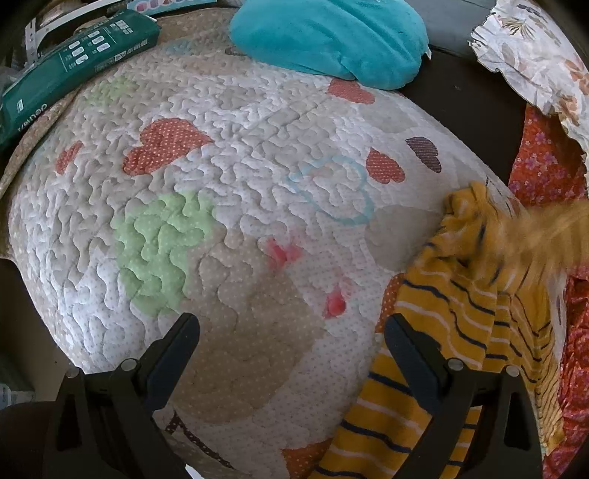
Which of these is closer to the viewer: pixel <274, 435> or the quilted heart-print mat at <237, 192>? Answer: pixel <274, 435>
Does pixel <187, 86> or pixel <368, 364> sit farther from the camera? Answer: pixel <187, 86>
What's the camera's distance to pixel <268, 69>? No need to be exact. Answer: about 307 millimeters
